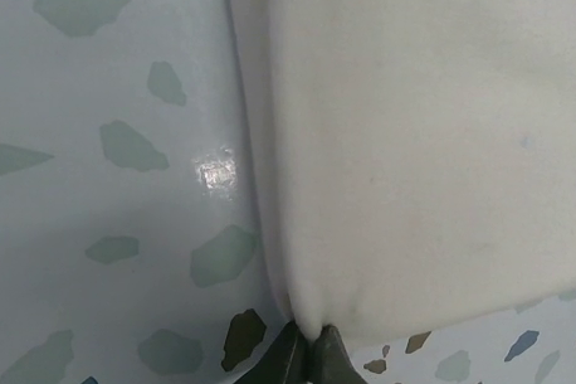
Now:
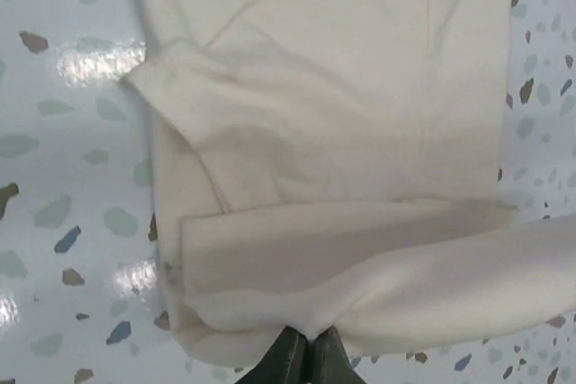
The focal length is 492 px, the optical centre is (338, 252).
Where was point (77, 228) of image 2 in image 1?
[90, 380]
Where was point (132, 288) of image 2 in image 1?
out of view
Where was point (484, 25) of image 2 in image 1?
out of view
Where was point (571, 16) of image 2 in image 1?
out of view
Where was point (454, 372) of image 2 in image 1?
out of view
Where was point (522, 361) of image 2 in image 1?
out of view
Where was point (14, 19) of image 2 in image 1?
out of view
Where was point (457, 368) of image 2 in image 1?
out of view
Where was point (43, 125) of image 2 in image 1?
out of view
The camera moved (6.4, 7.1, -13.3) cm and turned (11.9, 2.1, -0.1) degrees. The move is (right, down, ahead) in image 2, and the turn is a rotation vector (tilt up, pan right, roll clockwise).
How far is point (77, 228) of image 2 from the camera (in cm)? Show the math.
Same point in image 1: (90, 380)
Lens distortion: small
Without the rotation = (90, 380) rotated by (-11.9, -2.1, 0.1) degrees = (45, 501)
Disparity in y = 501 - 228 = 273 px
Pixels from centre = 501 - 252 = 249 px
Depth = (focal length * move down - pixels from centre * move ahead) / disparity = (492 * 7.1 - 249 * (-13.3)) / 273 = (3493.2 - (-3311.7)) / 273 = 6804.9 / 273 = 24.9 cm
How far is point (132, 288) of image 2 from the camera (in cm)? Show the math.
Same point in image 1: out of view, so can't triangulate
Depth ~ 26.8 cm
